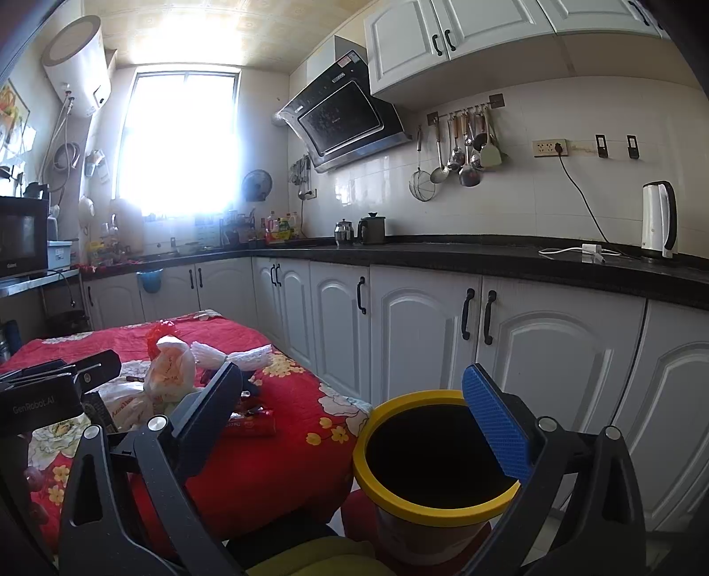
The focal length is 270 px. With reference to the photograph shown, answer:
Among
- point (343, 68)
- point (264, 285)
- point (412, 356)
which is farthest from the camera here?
point (264, 285)

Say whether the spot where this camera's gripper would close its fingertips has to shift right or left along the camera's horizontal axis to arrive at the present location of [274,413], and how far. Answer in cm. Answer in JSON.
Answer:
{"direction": "left", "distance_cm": 10.4}

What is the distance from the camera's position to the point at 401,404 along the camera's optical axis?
0.432 meters

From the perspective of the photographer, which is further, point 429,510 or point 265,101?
point 265,101

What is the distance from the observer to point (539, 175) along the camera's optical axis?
82.7 centimetres

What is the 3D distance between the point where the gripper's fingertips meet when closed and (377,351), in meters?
0.816

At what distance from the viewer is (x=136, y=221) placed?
65.77 inches

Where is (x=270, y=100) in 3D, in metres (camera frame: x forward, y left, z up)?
(2.229, 0.857, 1.978)

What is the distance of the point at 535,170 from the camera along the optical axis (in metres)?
0.835

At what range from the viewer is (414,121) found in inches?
48.97

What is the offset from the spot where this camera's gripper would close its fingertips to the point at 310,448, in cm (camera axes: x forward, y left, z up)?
(14.3, 4.9, -14.4)

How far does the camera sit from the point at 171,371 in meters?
0.239

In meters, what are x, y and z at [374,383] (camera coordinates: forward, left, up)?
(0.957, -0.081, -0.341)

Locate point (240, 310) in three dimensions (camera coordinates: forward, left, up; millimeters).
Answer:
(1832, 802, -142)

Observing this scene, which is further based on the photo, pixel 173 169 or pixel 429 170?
pixel 173 169

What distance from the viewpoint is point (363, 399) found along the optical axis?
3.393 feet

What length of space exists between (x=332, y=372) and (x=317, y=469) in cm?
95.6

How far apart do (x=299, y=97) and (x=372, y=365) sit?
65.46 inches

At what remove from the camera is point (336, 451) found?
0.288 meters

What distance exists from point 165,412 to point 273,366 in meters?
0.214

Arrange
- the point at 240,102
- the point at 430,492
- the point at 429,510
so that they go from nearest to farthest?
the point at 429,510 → the point at 430,492 → the point at 240,102

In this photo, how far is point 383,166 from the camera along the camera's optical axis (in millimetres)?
1494

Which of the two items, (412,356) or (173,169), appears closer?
(412,356)

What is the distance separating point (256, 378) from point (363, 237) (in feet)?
3.853

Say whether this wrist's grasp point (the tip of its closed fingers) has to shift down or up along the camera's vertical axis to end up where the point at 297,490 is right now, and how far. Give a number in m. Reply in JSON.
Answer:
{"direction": "down", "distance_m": 0.186}

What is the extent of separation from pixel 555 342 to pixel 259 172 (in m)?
2.521

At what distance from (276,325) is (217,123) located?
199.2 cm
